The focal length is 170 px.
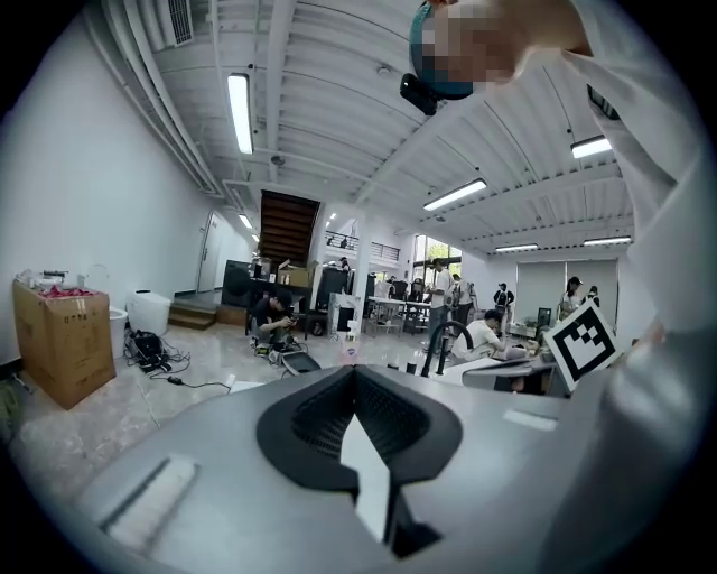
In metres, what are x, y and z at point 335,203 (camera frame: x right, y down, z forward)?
(-0.451, -1.691, 3.253)

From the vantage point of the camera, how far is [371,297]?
12.011ft

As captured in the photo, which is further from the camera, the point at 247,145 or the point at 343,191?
the point at 343,191

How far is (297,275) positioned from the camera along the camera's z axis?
288.8cm

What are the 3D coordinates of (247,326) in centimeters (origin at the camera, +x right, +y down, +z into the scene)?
(-171.7, 63.9, 232.2)

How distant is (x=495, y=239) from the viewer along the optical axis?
3.97 meters

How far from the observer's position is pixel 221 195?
9.035 feet

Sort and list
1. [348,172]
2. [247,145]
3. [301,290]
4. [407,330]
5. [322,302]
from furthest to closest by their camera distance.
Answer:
1. [407,330]
2. [322,302]
3. [301,290]
4. [348,172]
5. [247,145]

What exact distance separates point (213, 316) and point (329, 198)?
3.06 metres

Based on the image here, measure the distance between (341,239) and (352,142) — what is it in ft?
9.15

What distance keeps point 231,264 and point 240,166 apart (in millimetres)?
1743

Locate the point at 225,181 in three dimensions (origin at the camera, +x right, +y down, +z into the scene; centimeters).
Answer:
(-240.3, -191.5, 232.7)

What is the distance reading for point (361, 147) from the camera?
1.98 meters

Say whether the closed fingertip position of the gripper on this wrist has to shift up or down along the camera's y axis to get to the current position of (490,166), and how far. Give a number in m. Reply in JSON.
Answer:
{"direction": "up", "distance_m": 1.769}

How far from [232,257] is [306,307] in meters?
3.83

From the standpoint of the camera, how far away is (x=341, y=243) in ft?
15.06

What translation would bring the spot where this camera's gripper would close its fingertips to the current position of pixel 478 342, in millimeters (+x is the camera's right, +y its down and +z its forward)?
(1574, 688, 1759)

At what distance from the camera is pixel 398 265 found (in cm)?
489.6

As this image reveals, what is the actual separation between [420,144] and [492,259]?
5.18m

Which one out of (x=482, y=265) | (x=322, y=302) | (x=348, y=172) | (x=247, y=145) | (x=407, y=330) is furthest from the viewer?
(x=482, y=265)

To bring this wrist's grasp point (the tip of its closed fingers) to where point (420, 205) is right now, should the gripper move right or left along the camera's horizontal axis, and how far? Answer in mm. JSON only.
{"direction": "right", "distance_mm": 1353}

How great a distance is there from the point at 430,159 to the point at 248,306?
365.6 centimetres

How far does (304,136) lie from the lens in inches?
70.42

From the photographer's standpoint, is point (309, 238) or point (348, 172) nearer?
point (348, 172)

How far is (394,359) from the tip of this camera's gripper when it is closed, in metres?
2.48

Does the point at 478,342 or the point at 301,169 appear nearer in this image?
the point at 478,342

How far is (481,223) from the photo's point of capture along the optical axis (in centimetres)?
346.5
